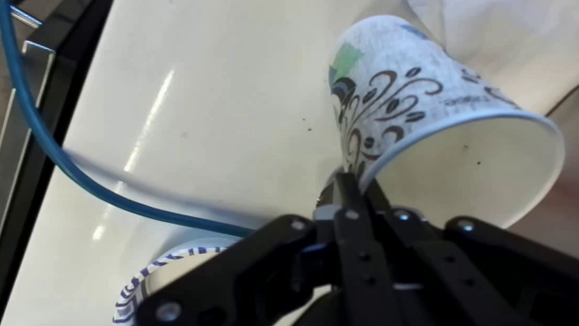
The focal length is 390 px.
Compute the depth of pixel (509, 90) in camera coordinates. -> 32.3 cm.
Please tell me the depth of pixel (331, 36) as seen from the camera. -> 25.8 cm.
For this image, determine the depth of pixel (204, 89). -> 25.7 cm.
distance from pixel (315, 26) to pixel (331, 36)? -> 1.4 cm.
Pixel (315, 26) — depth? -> 25.1 cm.
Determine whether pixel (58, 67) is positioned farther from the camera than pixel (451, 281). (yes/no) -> Yes.
